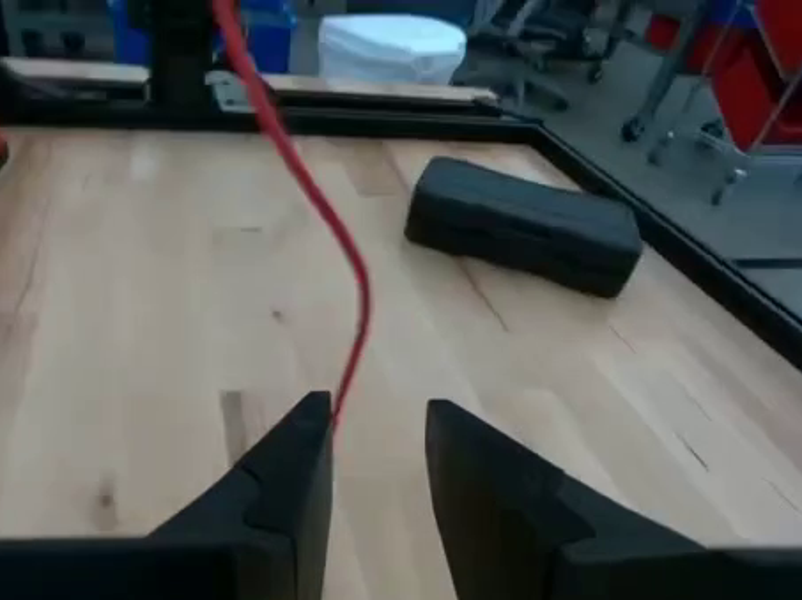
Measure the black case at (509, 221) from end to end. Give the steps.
Real span ≈ 15.4 cm
Edge pixels: (415, 194), (638, 258)
Span in the image = √((638 − 415)² + (258 − 194)²) = 232 px
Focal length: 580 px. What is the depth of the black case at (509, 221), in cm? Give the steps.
Depth = focal length × real span / span in the image = 580 × 15.4 / 232 = 38.5 cm
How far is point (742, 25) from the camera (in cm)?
252.4
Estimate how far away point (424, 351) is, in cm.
32.6
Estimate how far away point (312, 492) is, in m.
0.07
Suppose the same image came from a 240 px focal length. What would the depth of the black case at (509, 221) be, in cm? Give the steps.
Depth = focal length × real span / span in the image = 240 × 15.4 / 232 = 15.9 cm
